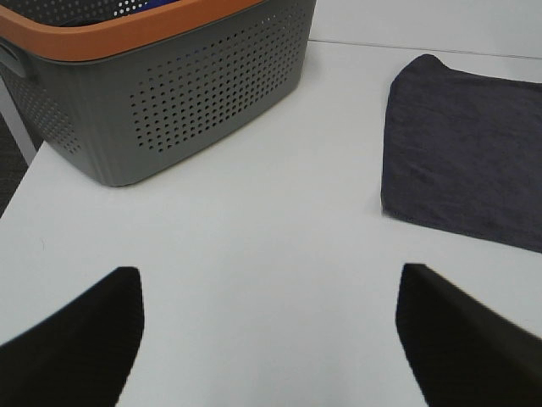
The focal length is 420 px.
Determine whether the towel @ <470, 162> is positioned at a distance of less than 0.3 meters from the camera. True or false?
False
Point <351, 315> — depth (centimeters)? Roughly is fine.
Maybe 39 centimeters.
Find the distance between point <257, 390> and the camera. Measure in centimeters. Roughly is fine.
I'd say 34 centimeters.
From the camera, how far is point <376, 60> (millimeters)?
That's 686 millimeters.
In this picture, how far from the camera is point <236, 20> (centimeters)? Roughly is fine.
Around 41 centimeters.
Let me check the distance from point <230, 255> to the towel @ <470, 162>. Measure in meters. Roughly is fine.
It comes to 0.33 meters.
